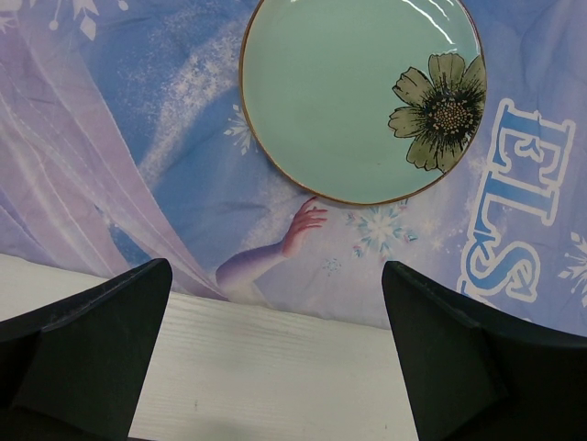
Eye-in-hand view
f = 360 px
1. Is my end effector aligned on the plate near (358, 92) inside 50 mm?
no
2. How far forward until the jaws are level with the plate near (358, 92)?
188 mm
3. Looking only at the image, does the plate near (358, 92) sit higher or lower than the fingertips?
higher
